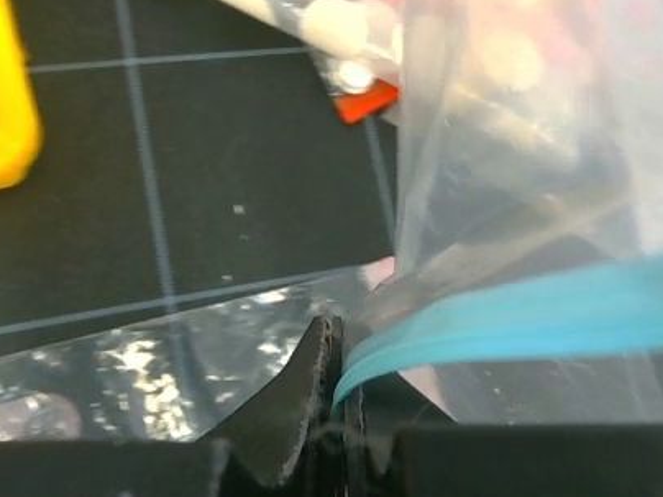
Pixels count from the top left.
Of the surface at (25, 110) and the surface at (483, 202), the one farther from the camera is the surface at (483, 202).
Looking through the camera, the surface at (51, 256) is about 0.26 m away.
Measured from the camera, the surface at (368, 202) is 0.30 m away.
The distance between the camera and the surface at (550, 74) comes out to 0.30 m.
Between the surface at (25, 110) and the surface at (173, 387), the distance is 0.12 m.
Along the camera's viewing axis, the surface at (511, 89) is 0.30 m out.
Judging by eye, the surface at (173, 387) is 0.26 m from the camera.
